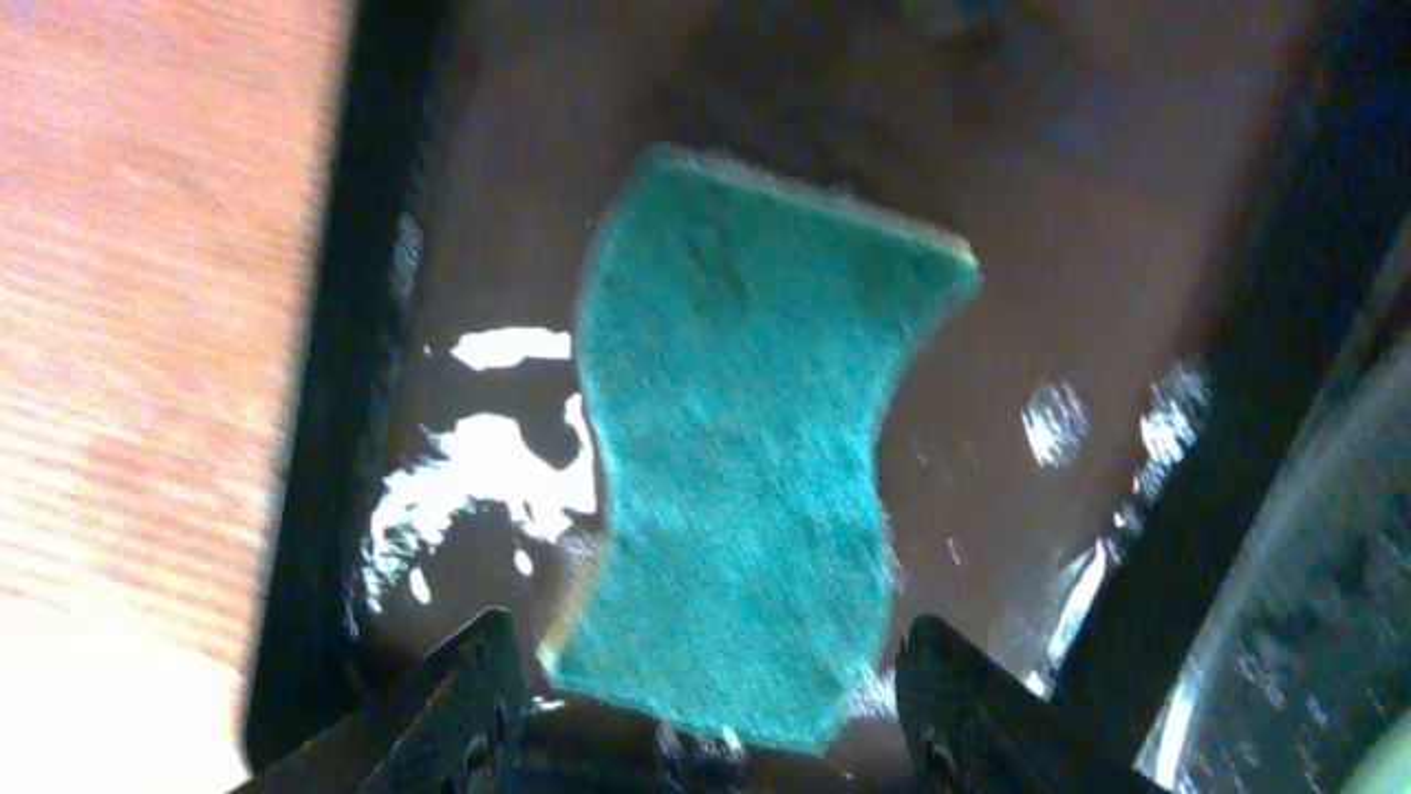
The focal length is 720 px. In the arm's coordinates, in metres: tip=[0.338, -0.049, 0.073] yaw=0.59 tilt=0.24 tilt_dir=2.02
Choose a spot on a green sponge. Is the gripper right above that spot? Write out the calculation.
Green sponge: pixel (750, 442)
Going straight down, the gripper lands at: (699, 475)
Offset right in the picture ≈ 0.011 m
Offset up in the picture ≈ 0.008 m
Picture right, in the arm's axes = (cos(yaw), sin(yaw)) = (cos(0.59), sin(0.59)) = (0.831, 0.556)
Picture up, in the arm's axes = (-sin(yaw), cos(yaw)) = (-0.556, 0.831)
Move = offset right × picture right + offset up × picture up = 0.011 × (0.831, 0.556) + 0.008 × (-0.556, 0.831) = (0.005, 0.013) m
Target = tip + move = (0.338, -0.049) + (0.005, 0.013) = (0.343, -0.036) m
Length of the move = √(0.005² + 0.013²) = 0.014 m
Lined up (within 0.02 m)? 0.014 < 0.02, so yes
